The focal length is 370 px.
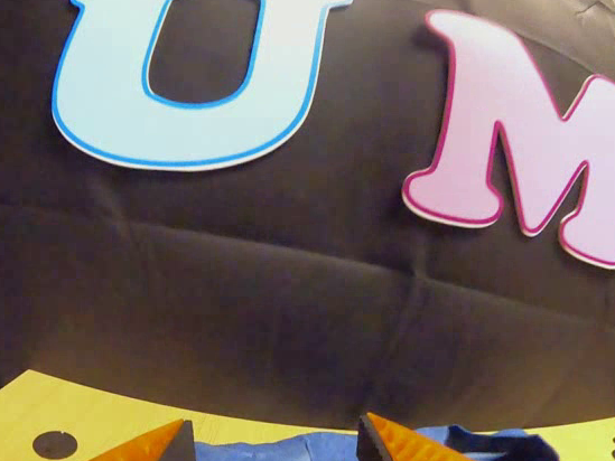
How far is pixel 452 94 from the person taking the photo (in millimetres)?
342

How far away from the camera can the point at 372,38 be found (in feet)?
1.095

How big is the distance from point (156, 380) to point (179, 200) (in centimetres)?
23.7

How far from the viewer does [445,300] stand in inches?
14.82

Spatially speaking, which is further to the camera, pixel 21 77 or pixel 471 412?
pixel 471 412

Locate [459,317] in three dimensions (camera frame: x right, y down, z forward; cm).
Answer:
(18.1, 10.7, 38.2)

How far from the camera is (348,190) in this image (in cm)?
34.7

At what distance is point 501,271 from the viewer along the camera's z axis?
37.7 centimetres

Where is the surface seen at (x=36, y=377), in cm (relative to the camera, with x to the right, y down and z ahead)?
(-38.0, 21.6, 35.4)

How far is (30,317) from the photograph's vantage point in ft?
1.064

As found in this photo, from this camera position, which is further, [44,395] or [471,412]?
[471,412]

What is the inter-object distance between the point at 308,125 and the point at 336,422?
38.7cm

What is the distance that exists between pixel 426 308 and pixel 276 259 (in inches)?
7.00

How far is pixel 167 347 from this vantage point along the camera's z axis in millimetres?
346

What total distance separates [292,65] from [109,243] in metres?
0.273

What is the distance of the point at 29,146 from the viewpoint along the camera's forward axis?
0.298 m

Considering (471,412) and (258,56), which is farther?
(471,412)

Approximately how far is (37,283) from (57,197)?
4.61 inches

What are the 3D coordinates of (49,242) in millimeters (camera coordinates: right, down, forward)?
(-275, 1, 316)

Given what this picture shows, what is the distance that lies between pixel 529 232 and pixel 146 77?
1.489 feet

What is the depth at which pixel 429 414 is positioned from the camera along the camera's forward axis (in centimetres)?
40.1
